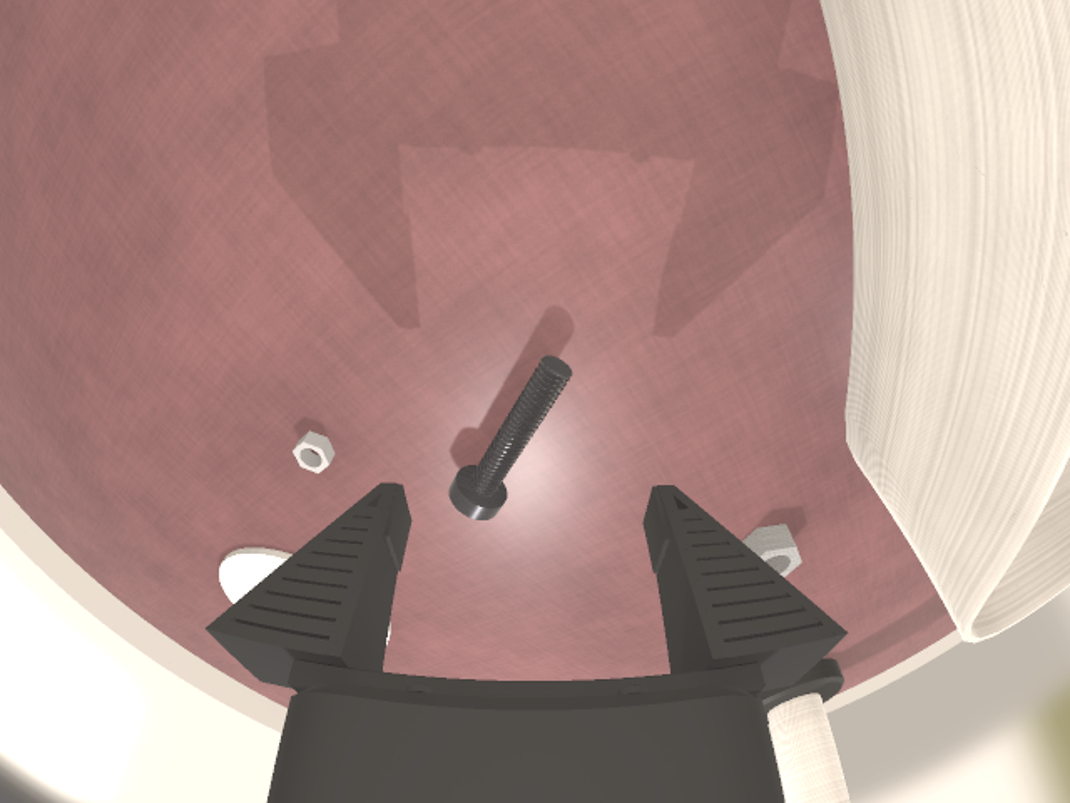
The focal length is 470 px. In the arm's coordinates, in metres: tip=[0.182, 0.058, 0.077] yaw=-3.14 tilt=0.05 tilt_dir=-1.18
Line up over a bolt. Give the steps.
Bolt: at (509, 444)
Spot straight below the gripper: (530, 416)
Gap right in the image ~ -0.006 m
Gap up in the image ~ -0.001 m
Image right, in the arm's axes = (cos(yaw), sin(yaw)) = (cos(-3.14), sin(-3.14)) = (-1.000, -0.002)
Image up, in the arm's axes = (-sin(yaw), cos(yaw)) = (0.002, -1.000)
Move = gap right * image right + gap up * image up = -0.006 * (-1.000, -0.002) + (-0.001) * (0.002, -1.000) = (0.006, 0.001) m
Target = tip + move = (0.182, 0.058) + (0.006, 0.001) = (0.188, 0.059) m
Distance to move = sqrt(0.006**2 + 0.001**2) = 0.006 m
Lined up to begin with (within 0.02 m)? 0.006 < 0.02, so yes
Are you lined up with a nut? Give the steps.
Nut: at (310, 457)
Spot straight below the gripper: (530, 416)
Gap right in the image ~ -0.081 m
Gap up in the image ~ -0.019 m
Image right, in the arm's axes = (cos(yaw), sin(yaw)) = (cos(-3.14), sin(-3.14)) = (-1.000, -0.002)
Image up, in the arm's axes = (-sin(yaw), cos(yaw)) = (0.002, -1.000)
Move = gap right * image right + gap up * image up = -0.081 * (-1.000, -0.002) + (-0.019) * (0.002, -1.000) = (0.081, 0.019) m
Target = tip + move = (0.182, 0.058) + (0.081, 0.019) = (0.263, 0.077) m
Distance to move = sqrt(0.081**2 + 0.019**2) = 0.083 m
Lined up (within 0.02 m)? 0.083 >= 0.02, so no
